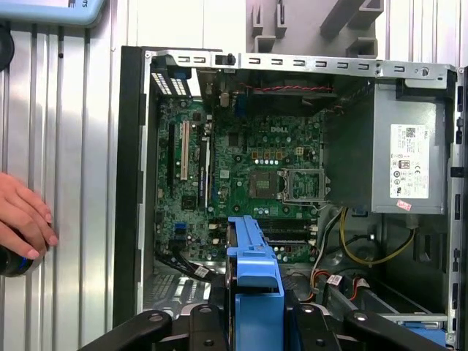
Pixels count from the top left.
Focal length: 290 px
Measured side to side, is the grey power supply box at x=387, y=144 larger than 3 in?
yep

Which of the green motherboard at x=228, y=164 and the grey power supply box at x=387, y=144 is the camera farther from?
the green motherboard

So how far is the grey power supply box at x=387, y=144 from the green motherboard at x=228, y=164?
around 0.216 m

